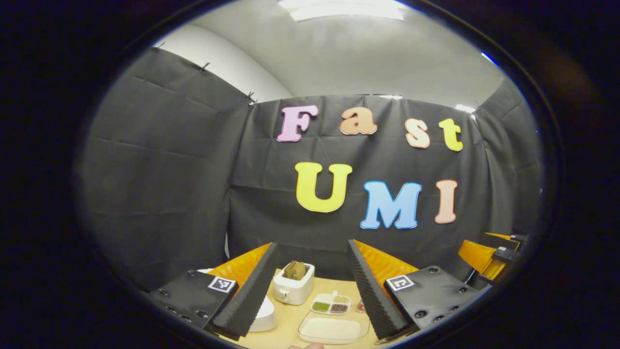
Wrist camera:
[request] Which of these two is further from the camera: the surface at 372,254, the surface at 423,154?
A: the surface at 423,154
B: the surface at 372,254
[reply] A
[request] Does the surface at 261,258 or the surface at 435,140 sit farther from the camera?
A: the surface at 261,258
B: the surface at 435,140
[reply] B
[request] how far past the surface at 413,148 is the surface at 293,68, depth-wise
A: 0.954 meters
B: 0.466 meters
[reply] A
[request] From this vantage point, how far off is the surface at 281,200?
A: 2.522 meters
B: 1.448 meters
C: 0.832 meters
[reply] C
